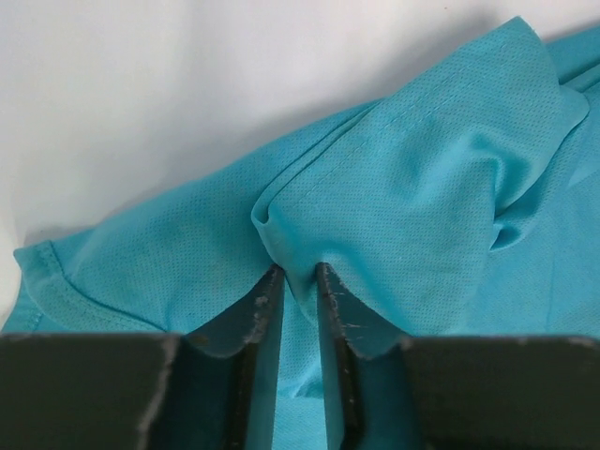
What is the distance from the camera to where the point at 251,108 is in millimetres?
159

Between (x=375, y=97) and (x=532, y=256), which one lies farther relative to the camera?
(x=532, y=256)

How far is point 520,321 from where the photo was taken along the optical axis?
8.08 inches

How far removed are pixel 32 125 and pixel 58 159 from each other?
0.02 m

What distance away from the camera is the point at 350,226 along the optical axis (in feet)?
0.51

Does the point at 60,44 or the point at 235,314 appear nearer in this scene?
the point at 235,314

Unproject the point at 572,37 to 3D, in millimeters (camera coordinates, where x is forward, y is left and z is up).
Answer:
(158, -117, 83)

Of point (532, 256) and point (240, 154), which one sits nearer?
point (240, 154)

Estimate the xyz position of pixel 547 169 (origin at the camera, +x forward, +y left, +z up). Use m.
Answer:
(0.154, -0.104, 0.025)

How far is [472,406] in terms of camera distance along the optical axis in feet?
0.10

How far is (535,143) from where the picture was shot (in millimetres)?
141

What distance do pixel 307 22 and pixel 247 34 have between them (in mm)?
25

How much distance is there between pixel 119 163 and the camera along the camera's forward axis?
0.16m

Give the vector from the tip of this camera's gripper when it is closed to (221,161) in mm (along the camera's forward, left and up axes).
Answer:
(15, 35, 47)

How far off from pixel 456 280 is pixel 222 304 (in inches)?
4.03

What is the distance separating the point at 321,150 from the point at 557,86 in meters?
0.09

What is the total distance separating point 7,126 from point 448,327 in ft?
0.69

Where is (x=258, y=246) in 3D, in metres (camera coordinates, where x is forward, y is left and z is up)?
(0.153, 0.019, -0.008)

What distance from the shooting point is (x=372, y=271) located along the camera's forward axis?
0.16 metres

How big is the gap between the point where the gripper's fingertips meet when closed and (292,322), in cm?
3.6

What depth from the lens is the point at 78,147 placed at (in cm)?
15.6

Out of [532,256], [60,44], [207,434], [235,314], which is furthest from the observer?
[532,256]

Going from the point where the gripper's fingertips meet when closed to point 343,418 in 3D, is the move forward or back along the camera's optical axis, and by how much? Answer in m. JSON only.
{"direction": "back", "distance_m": 0.086}

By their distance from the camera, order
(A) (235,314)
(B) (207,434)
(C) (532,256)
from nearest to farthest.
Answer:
(B) (207,434) → (A) (235,314) → (C) (532,256)

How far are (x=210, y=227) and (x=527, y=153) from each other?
0.13 metres

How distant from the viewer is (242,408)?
0.06 m

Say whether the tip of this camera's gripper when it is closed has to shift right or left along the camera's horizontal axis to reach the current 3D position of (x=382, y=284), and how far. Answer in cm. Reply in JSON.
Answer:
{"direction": "right", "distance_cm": 3.8}
